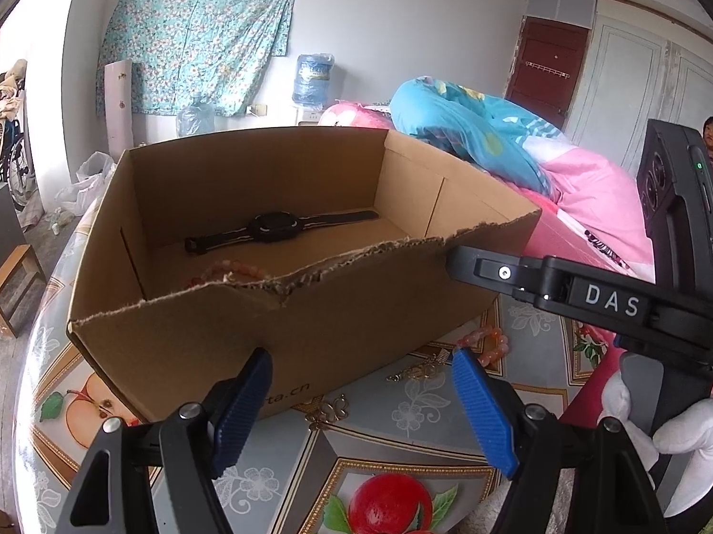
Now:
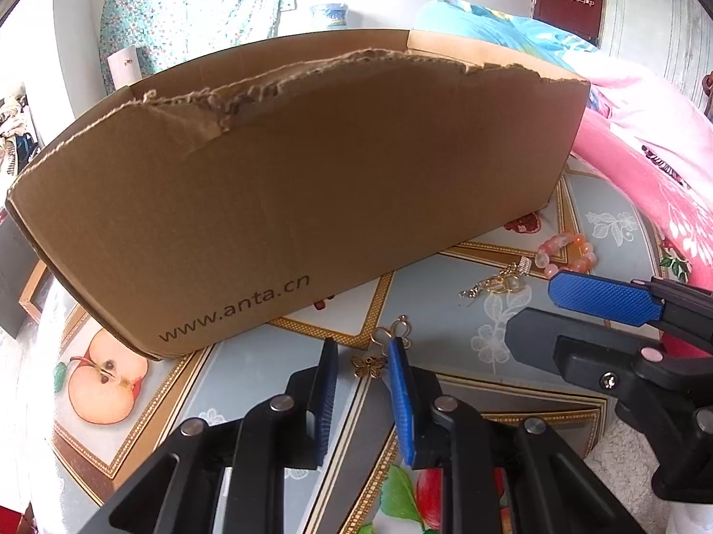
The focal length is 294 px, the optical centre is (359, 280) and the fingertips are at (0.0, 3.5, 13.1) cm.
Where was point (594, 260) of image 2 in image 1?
[506, 350]
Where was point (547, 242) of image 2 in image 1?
[466, 337]
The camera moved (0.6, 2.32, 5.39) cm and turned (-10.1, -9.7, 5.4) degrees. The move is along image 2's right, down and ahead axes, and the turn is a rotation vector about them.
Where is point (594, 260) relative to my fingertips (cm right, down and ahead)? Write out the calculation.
In image 1: (506, 350)
Lens distortion: too large to triangulate
Depth by eye: about 15.6 cm
Right of the camera: about 16.5 cm
Down from the camera: about -1.4 cm
Offset = (right, down, depth) - fingertips = (16.5, -1.4, 15.6) - (0.0, 3.5, 13.1) = (16.5, -4.9, 2.5) cm
Between the fingers? no
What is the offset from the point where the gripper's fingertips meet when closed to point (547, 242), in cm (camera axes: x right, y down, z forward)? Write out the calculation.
In image 1: (466, 337)
Lens distortion: too large to triangulate
Depth by eye: about 16.4 cm
Right of the camera: about 12.5 cm
Down from the camera: about -2.5 cm
Offset = (right, down, depth) - fingertips = (12.5, -2.5, 16.4) - (0.0, 3.5, 13.1) = (12.5, -6.0, 3.3) cm
Between the fingers? no
